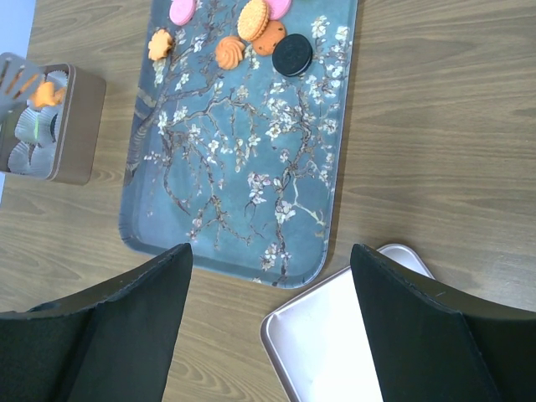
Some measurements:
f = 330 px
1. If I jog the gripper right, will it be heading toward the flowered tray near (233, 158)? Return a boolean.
False
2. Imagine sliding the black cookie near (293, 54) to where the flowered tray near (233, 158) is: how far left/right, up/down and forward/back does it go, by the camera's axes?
Left: 0.071 m / down: 0.112 m / forward: 0.035 m.
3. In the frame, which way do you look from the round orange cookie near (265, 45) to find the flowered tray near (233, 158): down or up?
Down.
